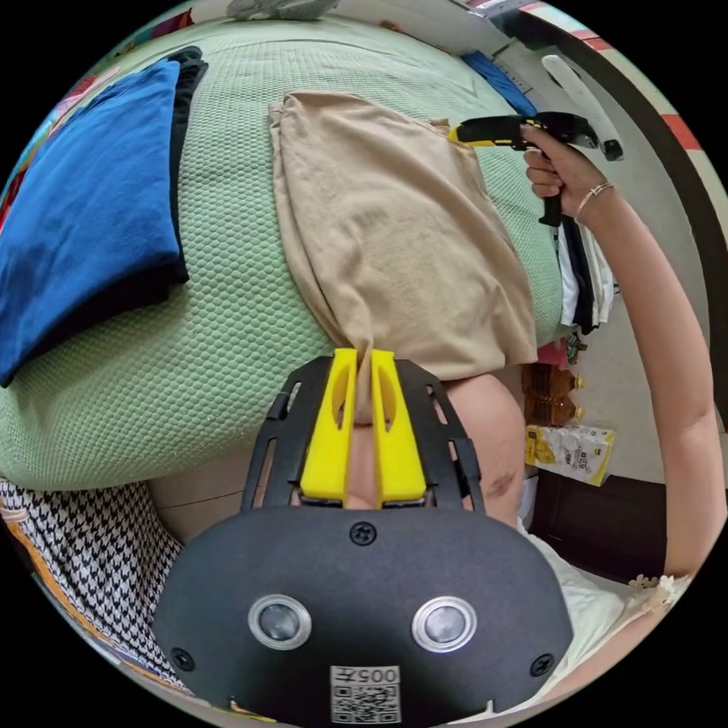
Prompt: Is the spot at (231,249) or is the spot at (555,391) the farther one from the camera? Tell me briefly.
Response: Looks like the spot at (555,391).

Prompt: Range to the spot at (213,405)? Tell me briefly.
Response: The camera is 17 cm from the spot at (213,405).

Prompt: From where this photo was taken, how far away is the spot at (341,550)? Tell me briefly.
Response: Somewhere near 4 cm.

